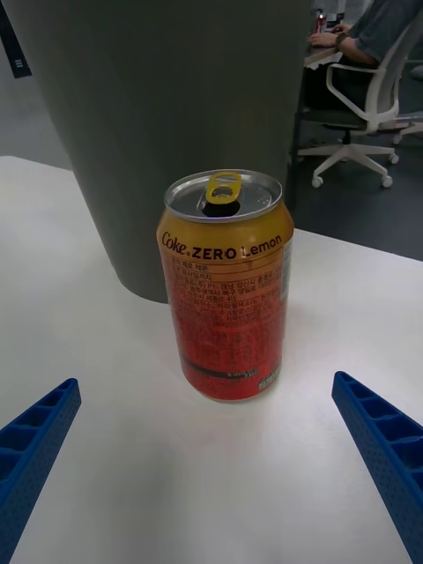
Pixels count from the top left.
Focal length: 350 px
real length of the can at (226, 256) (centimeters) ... 12.8
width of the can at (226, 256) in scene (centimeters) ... 6.2
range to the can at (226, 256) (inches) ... 5.8
